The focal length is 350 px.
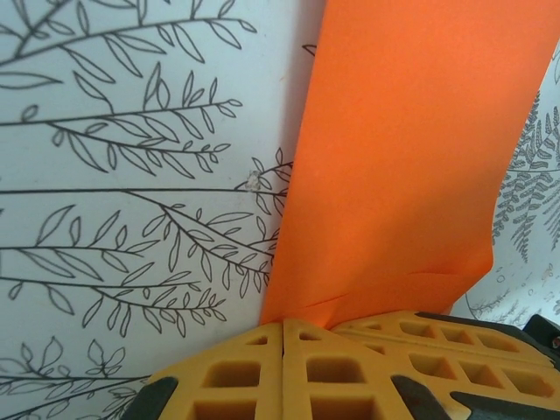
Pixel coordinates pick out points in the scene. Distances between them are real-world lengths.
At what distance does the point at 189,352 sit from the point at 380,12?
3.34 inches

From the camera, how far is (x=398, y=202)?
0.098m

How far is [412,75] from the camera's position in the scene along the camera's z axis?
3.19 inches

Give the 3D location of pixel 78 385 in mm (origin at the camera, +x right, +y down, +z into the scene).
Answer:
(-40, 35, 69)

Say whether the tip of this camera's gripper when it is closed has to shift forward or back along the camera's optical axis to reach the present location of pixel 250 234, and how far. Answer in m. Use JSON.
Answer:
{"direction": "back", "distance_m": 0.017}

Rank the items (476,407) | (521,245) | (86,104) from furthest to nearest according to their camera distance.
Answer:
(521,245), (476,407), (86,104)

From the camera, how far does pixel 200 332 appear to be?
8.0 cm

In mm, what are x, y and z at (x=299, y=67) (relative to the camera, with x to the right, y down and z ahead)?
(5, -28, 67)

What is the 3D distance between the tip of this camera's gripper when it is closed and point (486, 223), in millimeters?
88

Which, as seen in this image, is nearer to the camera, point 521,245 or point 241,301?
point 241,301

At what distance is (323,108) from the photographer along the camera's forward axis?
7.2 cm

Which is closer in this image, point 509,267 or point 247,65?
point 247,65

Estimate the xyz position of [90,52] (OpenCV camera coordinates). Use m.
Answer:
(-0.027, -0.023, 0.049)

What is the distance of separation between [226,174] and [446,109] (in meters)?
0.064

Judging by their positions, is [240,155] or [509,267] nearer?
[240,155]

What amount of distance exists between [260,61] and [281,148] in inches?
0.69

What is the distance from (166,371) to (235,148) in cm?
4.6

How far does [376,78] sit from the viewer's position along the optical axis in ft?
0.249

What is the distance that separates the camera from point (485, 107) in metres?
0.100

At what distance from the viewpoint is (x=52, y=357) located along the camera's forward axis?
0.064m

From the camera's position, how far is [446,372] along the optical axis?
3.50 inches

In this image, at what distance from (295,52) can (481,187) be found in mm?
88

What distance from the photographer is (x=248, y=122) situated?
6.6 cm

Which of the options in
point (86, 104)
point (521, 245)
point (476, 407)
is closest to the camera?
point (86, 104)

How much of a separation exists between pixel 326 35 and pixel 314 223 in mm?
41

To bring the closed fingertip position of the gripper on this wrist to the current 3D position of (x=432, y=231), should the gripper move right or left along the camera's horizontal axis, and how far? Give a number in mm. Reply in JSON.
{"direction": "right", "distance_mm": 50}

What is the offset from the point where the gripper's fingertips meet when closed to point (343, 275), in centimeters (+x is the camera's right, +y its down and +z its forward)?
(1.7, -1.7, 0.4)
